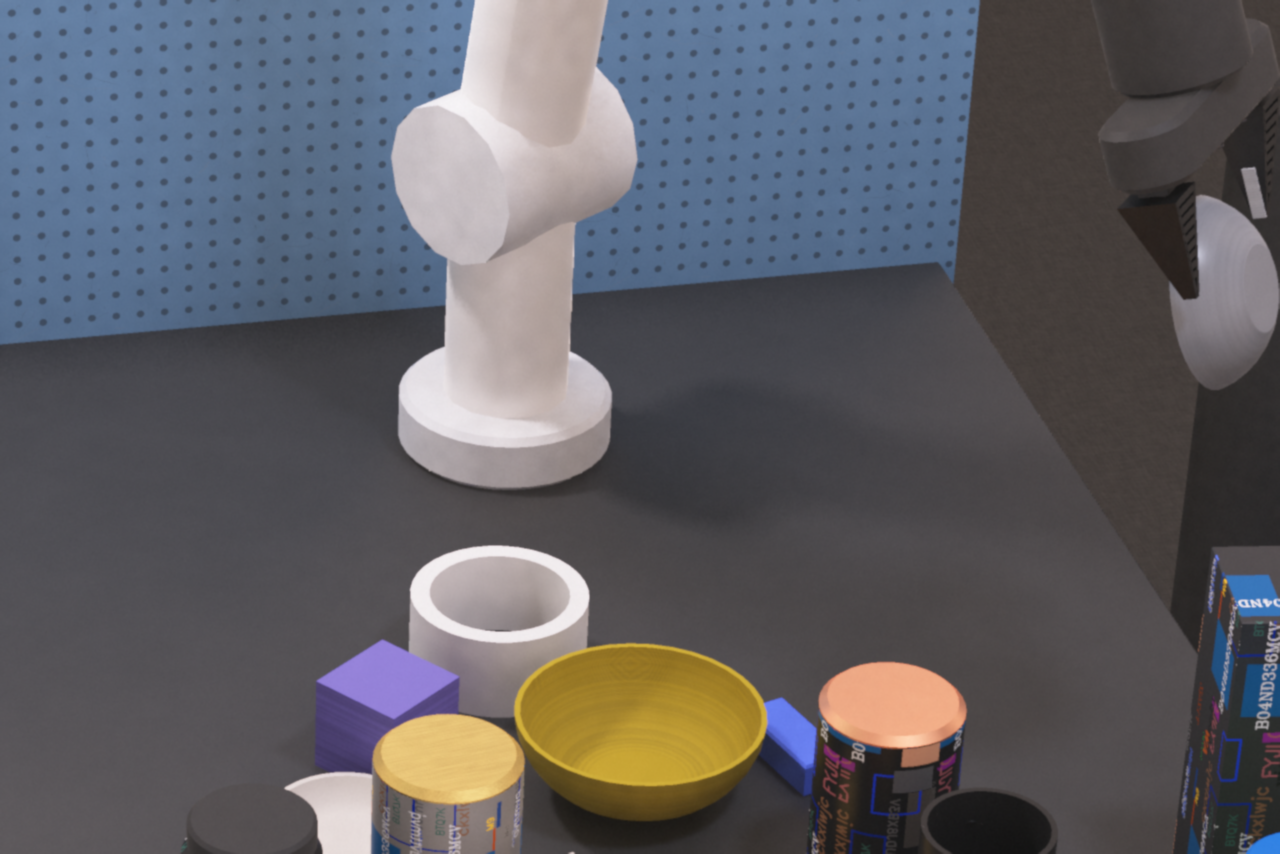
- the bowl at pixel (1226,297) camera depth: 7.5 feet.
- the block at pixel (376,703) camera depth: 7.9 feet.
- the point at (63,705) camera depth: 8.2 feet.
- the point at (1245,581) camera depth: 7.5 feet.
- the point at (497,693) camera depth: 8.2 feet.
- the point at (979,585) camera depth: 8.7 feet.
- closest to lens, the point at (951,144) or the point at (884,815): The point at (884,815).
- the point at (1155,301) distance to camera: 15.6 feet.
